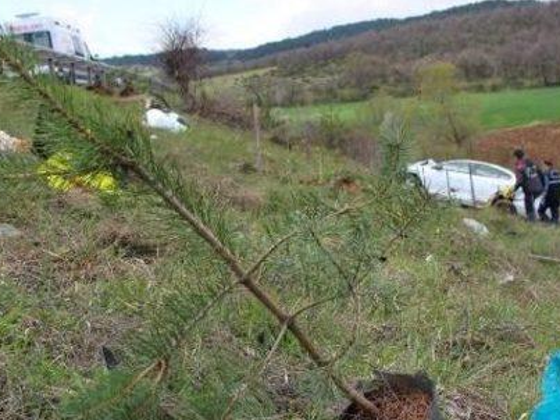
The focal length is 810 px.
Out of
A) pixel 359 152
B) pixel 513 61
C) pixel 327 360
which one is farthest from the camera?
pixel 513 61

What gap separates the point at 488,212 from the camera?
49.8ft

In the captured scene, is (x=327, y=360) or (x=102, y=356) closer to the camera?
(x=327, y=360)

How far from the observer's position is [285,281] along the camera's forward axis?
250cm

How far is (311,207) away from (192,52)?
62.5 ft

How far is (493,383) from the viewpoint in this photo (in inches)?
132

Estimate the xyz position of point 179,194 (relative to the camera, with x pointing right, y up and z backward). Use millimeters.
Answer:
(-228, 37, -1868)

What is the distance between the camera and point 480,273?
6908 mm

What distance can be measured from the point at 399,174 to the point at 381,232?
0.61 feet

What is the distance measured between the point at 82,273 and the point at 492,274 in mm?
4299

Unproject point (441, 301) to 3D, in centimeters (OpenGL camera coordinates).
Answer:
(94, -53, -467)

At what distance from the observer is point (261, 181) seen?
9.53 meters

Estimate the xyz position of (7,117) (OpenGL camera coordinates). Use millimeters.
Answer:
(-2502, 852, -7615)

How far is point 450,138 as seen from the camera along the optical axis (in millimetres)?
37468

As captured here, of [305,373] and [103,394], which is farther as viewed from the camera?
[305,373]

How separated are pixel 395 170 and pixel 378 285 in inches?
76.0

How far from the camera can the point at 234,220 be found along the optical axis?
234cm

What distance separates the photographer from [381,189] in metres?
2.34

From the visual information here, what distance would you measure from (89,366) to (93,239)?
5.20 feet

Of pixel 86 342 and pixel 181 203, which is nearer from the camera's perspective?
pixel 181 203

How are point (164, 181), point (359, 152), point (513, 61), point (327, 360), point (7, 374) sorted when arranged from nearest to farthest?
1. point (164, 181)
2. point (327, 360)
3. point (7, 374)
4. point (359, 152)
5. point (513, 61)

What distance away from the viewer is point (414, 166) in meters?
2.48

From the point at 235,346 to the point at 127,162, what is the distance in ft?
5.31
